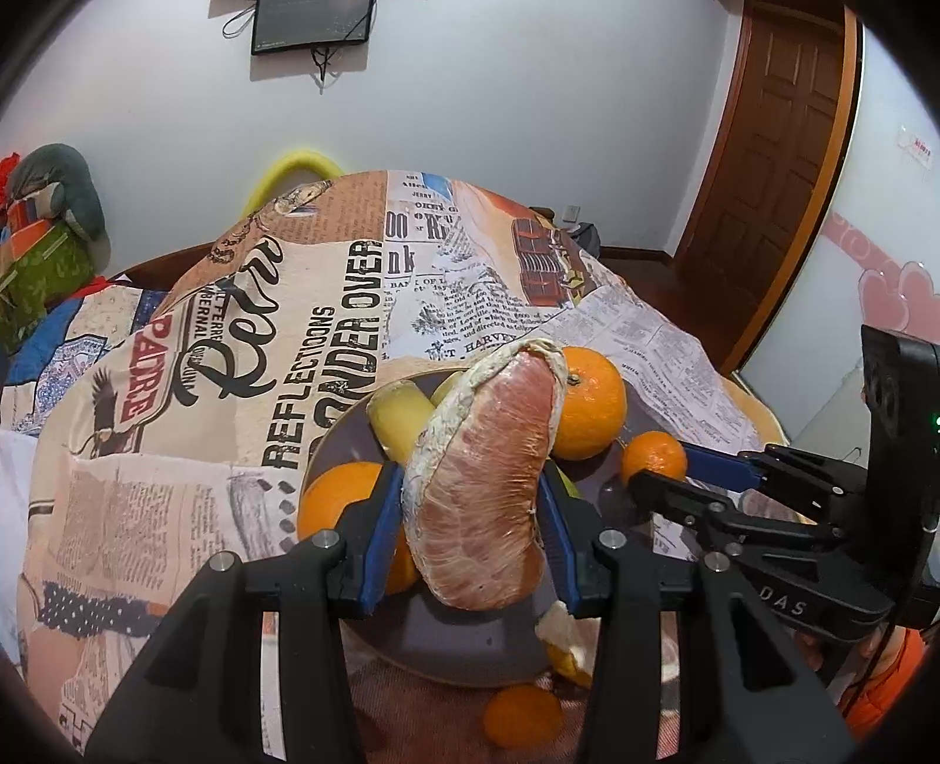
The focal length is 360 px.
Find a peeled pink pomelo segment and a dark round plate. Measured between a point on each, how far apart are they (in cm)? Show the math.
Peeled pink pomelo segment: pixel (481, 452), depth ≈ 10.0 cm
Dark round plate: pixel (442, 643), depth ≈ 13.3 cm
Offset in the image plane ≈ 10.2 cm
Depth offset = 13.3 - 10.0 = 3.3 cm
Total distance = √(offset in the image plane² + depth offset²) = √(10.2² + 3.3²) = 10.7 cm
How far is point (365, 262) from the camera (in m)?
0.402
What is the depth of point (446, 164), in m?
1.269
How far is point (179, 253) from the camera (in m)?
0.585
